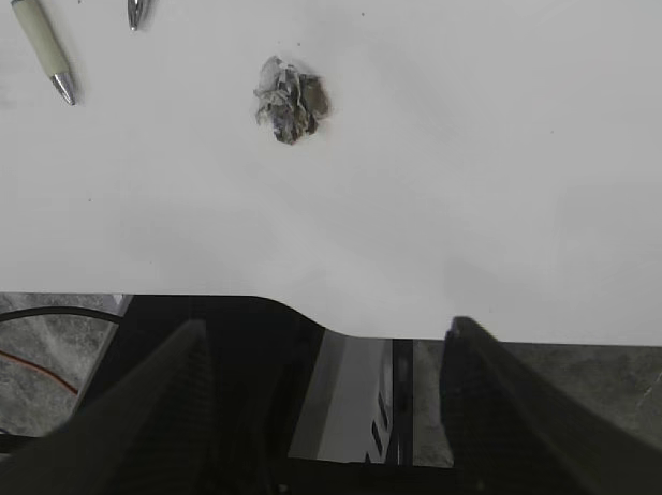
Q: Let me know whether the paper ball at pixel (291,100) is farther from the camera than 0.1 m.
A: yes
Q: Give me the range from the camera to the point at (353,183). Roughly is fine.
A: ~0.27 m
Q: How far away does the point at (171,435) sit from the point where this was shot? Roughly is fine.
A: ~0.09 m
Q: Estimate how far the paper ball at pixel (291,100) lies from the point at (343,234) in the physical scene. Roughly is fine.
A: ~0.08 m
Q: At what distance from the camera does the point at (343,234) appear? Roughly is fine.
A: ~0.28 m
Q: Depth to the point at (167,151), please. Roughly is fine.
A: ~0.28 m
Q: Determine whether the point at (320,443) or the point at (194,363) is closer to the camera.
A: the point at (194,363)
